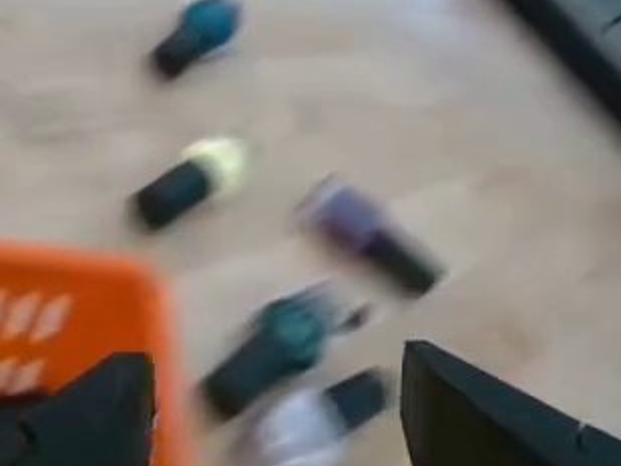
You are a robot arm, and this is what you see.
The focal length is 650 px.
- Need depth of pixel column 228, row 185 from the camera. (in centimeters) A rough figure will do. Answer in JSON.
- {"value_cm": 25}
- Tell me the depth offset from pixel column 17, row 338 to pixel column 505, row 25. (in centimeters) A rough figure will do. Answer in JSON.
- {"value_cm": 41}
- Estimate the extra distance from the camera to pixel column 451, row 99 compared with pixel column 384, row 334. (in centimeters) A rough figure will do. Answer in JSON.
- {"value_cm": 16}
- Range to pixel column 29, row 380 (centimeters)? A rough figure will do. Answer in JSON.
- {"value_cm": 15}
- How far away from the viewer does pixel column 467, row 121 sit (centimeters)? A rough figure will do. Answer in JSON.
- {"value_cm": 41}
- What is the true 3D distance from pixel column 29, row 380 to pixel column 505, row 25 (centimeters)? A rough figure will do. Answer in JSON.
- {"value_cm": 50}
